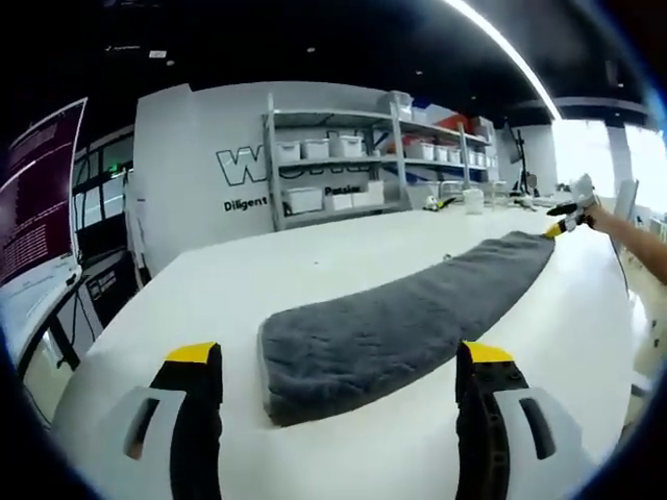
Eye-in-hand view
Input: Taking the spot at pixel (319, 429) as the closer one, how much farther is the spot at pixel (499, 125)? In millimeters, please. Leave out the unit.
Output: 3927
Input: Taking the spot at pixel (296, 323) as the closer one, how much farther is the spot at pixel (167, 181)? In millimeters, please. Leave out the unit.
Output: 1635
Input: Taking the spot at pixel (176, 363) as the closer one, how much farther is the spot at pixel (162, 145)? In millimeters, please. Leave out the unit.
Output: 1673
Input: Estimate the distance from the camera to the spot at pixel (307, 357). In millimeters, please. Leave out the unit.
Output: 193
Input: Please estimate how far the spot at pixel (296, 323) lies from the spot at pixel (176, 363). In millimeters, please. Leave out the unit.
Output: 191
